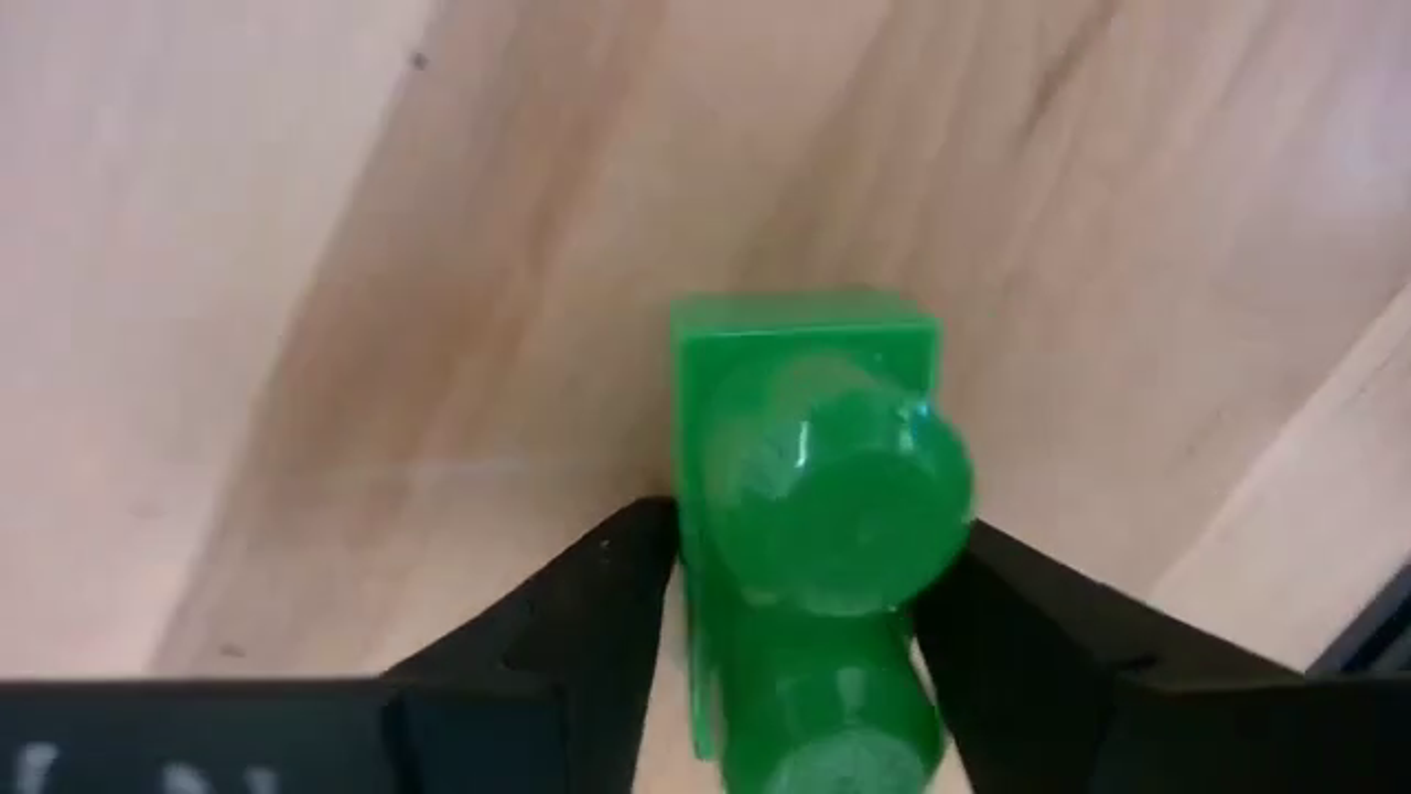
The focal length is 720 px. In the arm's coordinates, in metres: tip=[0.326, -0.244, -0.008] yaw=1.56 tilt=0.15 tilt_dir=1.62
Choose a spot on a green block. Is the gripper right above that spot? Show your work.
Green block: at (821, 453)
Spot straight below the gripper: (777, 529)
Gap right in the image ≈ -0.003 m
Gap up in the image ≈ 0.026 m
Image right, in the arm's axes = (cos(yaw), sin(yaw)) = (cos(1.56), sin(1.56)) = (0.011, 1.000)
Image up, in the arm's axes = (-sin(yaw), cos(yaw)) = (-1.000, 0.011)
Move = gap right · image right + gap up · image up = -0.003 · (0.011, 1.000) + 0.026 · (-1.000, 0.011) = (-0.026, -0.003) m
Target = tip + move = (0.326, -0.244) + (-0.026, -0.003) = (0.300, -0.247) m
Distance to move = √((-0.026)² + (-0.003)²) = 0.026 m
Lined up (within 0.02 m)? 0.026 ≥ 0.02, so no
